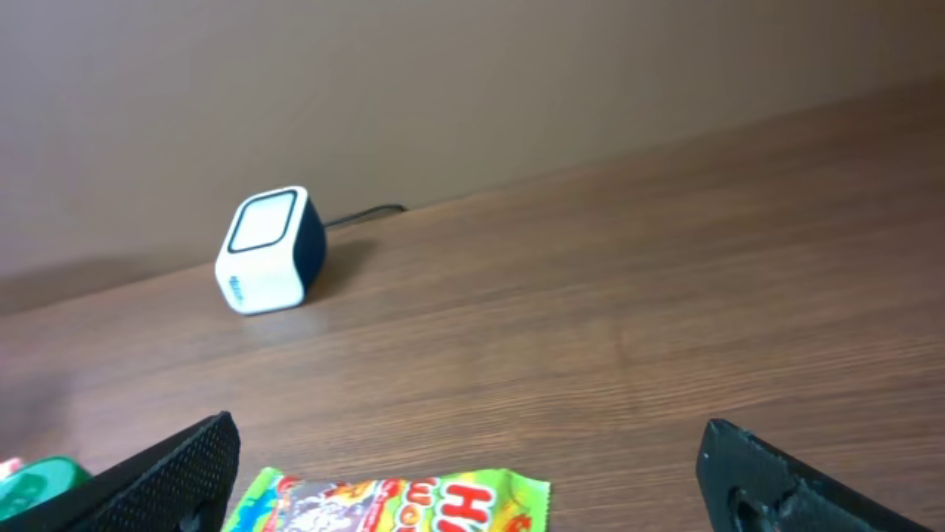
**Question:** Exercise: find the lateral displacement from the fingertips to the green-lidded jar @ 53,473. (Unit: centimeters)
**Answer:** left: 21.3 cm

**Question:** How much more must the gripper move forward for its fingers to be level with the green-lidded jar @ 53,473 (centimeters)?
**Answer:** 10.3 cm

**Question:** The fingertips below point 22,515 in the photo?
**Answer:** no

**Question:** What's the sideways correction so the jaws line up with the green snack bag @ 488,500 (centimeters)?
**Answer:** right: 0.9 cm

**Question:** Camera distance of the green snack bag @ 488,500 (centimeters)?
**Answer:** 23.6 cm

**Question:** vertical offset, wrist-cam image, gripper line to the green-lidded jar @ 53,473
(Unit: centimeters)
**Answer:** down: 12.7 cm

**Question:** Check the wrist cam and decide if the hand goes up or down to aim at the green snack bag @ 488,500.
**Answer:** down

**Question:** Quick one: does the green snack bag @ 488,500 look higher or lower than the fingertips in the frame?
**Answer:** lower

